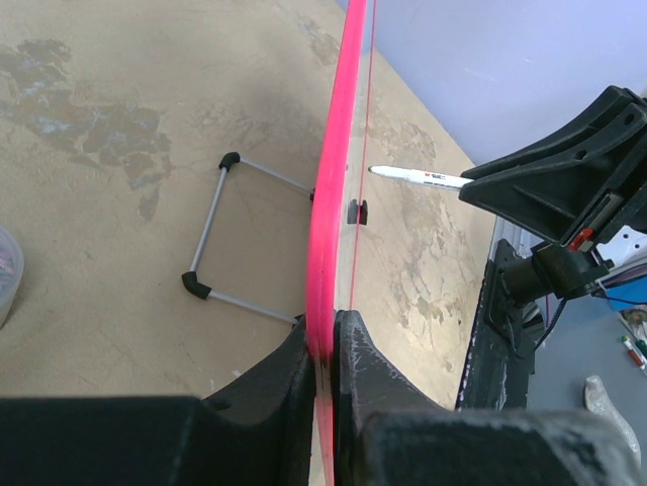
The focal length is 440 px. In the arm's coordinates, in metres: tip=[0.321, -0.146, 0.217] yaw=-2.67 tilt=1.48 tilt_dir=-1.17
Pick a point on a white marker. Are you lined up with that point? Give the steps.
White marker: pixel (441, 177)
Going straight down, the gripper lands at: (150, 431)
Offset right in the picture ≈ 0.114 m
Offset up in the picture ≈ 0.163 m
Picture right, in the arm's axes = (cos(yaw), sin(yaw)) = (cos(-2.67), sin(-2.67)) = (-0.891, -0.454)
Picture up, in the arm's axes = (-sin(yaw), cos(yaw)) = (0.454, -0.891)
Move = offset right · picture right + offset up · picture up = 0.114 · (-0.891, -0.454) + 0.163 · (0.454, -0.891) = (-0.028, -0.197) m
New position = tip + move = (0.321, -0.146) + (-0.028, -0.197) = (0.293, -0.343) m
Distance to move = √((-0.028)² + (-0.197)²) = 0.199 m
Lined up (within 0.02 m)? 0.199 ≥ 0.02, so no
